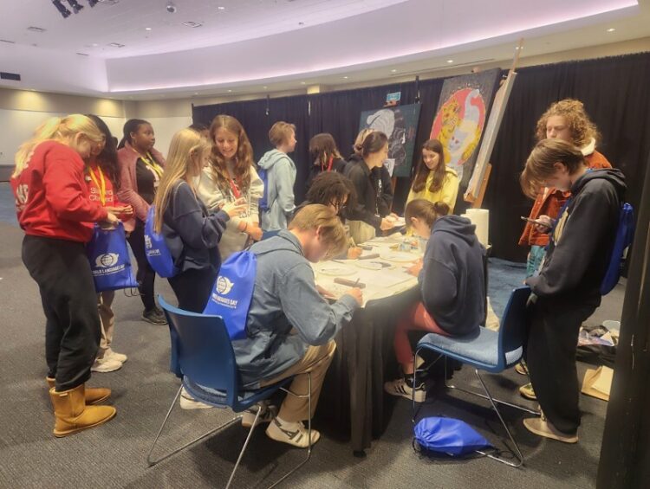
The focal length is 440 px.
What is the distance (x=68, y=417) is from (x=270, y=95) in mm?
7142

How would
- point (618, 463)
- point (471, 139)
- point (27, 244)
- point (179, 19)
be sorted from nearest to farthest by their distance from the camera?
point (618, 463), point (27, 244), point (471, 139), point (179, 19)

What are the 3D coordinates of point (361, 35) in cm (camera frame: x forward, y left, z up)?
(568, -48, 271)

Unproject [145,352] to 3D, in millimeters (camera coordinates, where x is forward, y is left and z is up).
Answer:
(2857, 1169, -704)

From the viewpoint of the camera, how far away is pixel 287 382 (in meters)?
1.73

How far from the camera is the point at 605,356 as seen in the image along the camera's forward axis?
8.77 feet

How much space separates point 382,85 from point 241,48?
8.63 feet

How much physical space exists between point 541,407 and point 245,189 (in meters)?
1.88

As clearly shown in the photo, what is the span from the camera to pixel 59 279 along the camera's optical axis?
1861mm

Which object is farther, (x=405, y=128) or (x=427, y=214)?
(x=405, y=128)

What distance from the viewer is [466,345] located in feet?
6.44

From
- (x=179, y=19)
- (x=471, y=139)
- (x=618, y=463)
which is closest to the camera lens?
(x=618, y=463)

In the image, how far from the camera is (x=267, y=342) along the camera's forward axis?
159 centimetres

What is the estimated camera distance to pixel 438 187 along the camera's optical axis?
3270 millimetres

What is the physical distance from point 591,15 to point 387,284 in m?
3.31

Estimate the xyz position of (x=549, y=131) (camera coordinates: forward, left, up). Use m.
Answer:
(2.34, -1.20, 0.60)

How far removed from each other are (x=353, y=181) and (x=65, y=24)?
6.66m

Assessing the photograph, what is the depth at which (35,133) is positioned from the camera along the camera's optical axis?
76.8 inches

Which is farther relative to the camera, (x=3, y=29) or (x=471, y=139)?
(x=3, y=29)

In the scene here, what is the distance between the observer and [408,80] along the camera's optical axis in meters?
6.08

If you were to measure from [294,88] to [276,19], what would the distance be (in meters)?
1.47

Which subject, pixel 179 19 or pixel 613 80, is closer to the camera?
pixel 613 80

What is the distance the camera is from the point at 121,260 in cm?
221
